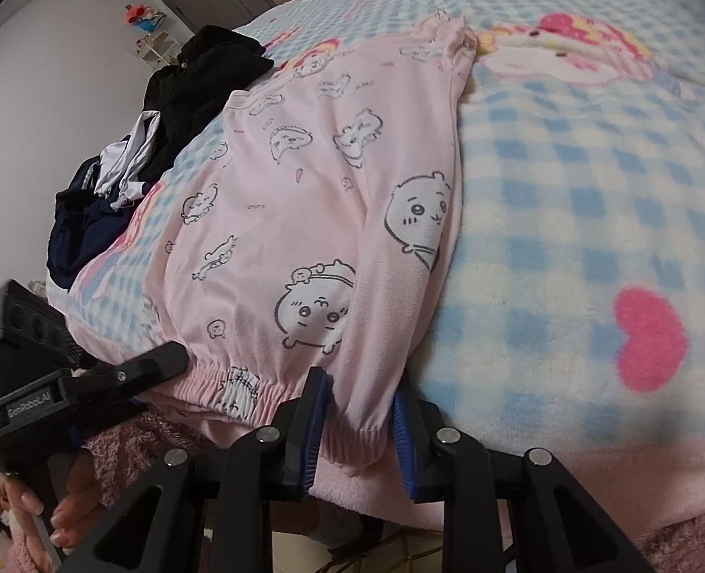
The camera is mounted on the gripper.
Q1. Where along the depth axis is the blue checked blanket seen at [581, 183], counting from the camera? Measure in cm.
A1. 9.6 cm

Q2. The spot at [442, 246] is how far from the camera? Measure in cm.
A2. 11.5 cm

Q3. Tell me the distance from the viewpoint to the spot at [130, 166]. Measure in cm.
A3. 36.2 cm

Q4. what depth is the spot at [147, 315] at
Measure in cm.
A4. 19.3 cm

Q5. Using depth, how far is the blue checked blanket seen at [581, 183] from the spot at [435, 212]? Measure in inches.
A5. 2.6 in

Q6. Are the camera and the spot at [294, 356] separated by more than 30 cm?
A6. no

